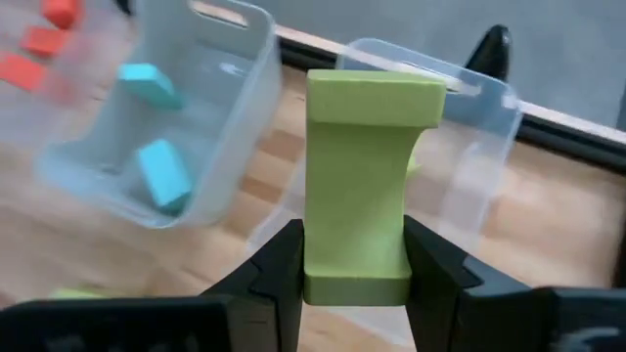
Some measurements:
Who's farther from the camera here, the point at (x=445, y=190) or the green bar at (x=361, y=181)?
the point at (x=445, y=190)
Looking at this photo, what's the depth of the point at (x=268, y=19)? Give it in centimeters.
26.0cm
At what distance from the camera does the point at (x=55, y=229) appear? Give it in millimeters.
319mm
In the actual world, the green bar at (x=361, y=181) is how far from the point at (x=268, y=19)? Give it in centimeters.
22.2cm
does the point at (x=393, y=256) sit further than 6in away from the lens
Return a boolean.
false
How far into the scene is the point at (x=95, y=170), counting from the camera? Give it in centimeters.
30.2cm
